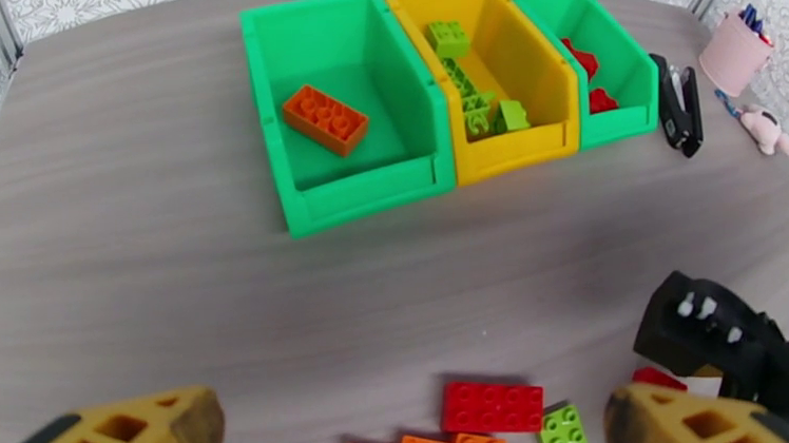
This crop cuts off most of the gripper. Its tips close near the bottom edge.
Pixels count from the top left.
Does the yellow bin near (512, 152) lie on the left-hand or right-hand side of the gripper?
Answer:
right
Looking at this photo, what's the depth of the yellow bin near (512, 152)? (in centimetres)
Answer:
approximately 32.6 centimetres
